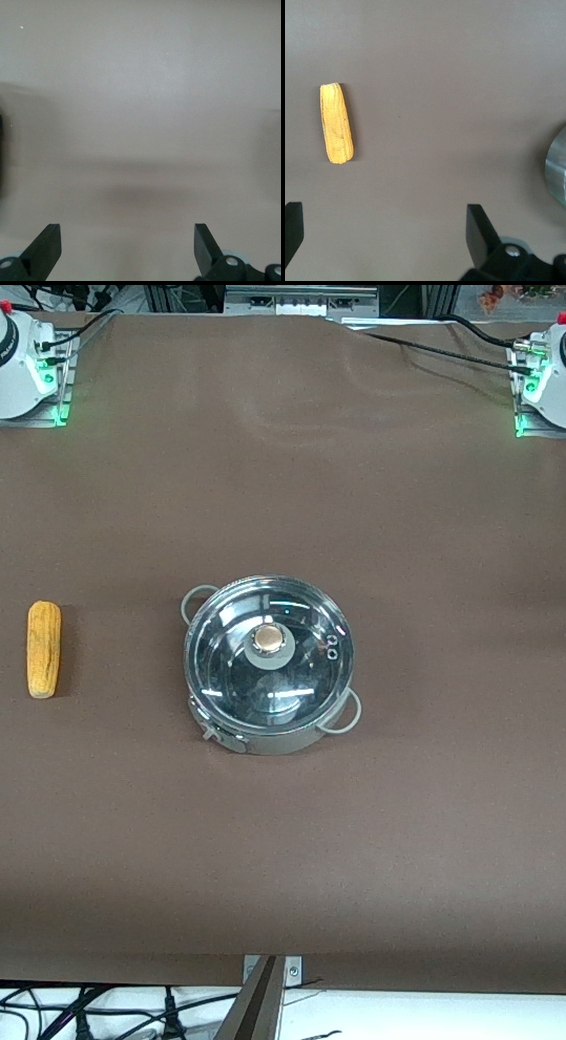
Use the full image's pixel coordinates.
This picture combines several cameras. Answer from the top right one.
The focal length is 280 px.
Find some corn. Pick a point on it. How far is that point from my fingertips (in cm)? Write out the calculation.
Where the fingertips would meet: pixel (387, 210), depth ≈ 16.4 cm
Corn: pixel (337, 123), depth ≈ 52.3 cm
Forward = object depth - fingertip depth = 52.3 - 16.4 = 35.9 cm
Right of the fingertips ≈ -11.7 cm
Down from the fingertips ≈ -3.3 cm
Distance = √(forward² + right² + down²) = √(35.9² + (-11.7)² + (-3.3)²) = 37.9 cm
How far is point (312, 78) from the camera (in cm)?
54.9
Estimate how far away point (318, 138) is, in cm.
57.1
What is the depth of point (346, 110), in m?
0.56
